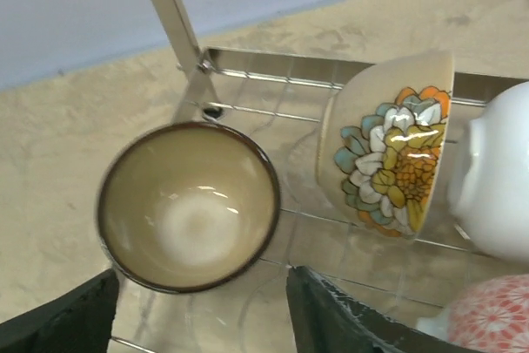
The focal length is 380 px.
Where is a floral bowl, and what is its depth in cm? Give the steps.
Location: (385, 121)
Endpoints: (364, 225), (398, 58)
Size in pixels = sqrt((398 - 364)^2 + (225 - 58)^2) = 170 px
Actual size: about 9.1 cm
Depth = focal length * actual size / size in pixels = 380 * 9.1 / 170 = 20.3 cm
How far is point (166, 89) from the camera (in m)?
0.41
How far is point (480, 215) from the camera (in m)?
0.20
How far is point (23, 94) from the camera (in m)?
0.46
